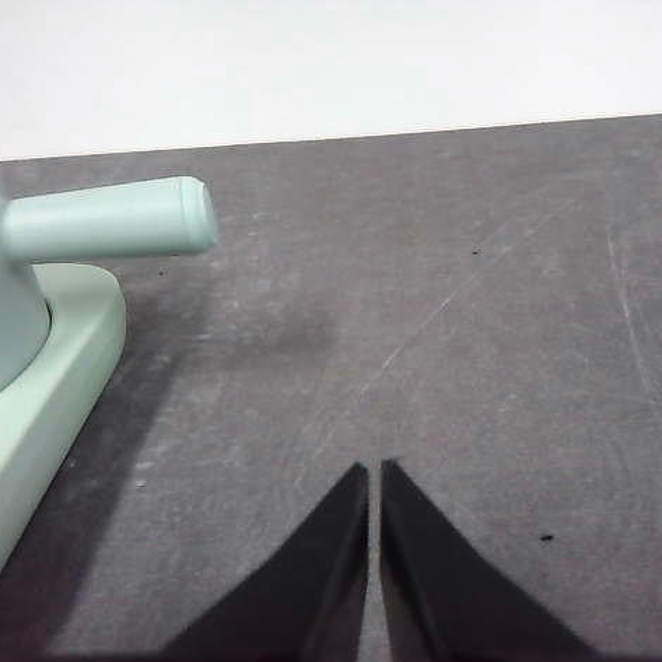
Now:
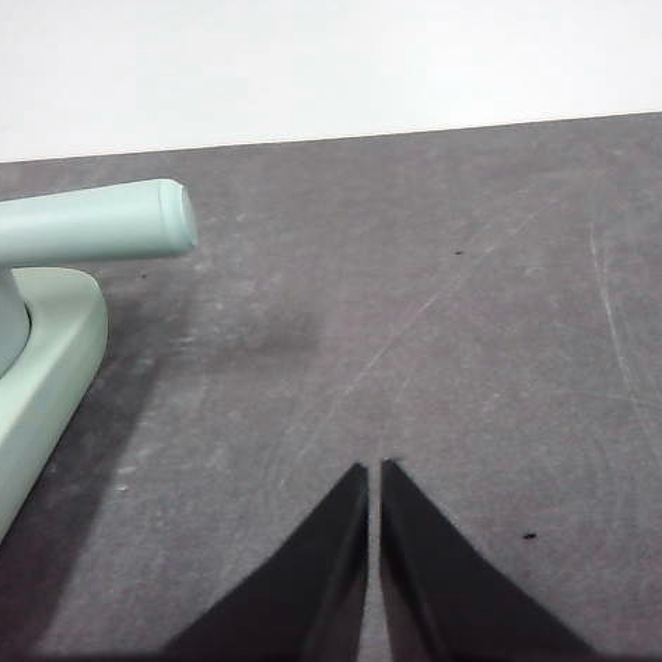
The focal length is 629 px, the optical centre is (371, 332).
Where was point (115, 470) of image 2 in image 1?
[133, 466]
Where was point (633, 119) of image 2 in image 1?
[651, 120]
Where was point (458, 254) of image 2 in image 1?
[474, 253]
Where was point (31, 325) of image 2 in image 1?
[51, 321]
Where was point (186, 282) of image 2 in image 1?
[204, 279]
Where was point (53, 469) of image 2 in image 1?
[73, 463]
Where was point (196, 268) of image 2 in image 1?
[213, 265]
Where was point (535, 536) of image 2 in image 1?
[552, 538]
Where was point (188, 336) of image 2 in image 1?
[205, 333]
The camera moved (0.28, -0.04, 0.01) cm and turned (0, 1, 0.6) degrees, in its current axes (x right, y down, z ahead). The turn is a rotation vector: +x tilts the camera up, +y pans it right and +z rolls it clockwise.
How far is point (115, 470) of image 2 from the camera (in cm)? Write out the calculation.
Match in image 1: (133, 466)
Lens distortion: small
Without the rotation = (133, 466) rotated by (0, -1, -0.6) degrees = (122, 469)
Disparity in x = 122 - 115 = 7 px, too small to triangulate
Estimated depth ≈ 29.5 cm
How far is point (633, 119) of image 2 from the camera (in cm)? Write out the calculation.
Match in image 1: (651, 120)
Lens distortion: small
Without the rotation = (651, 120) rotated by (0, -1, -0.6) degrees = (636, 119)
Disparity in x = 636 - 633 = 3 px, too small to triangulate
Estimated depth ≈ 69.4 cm
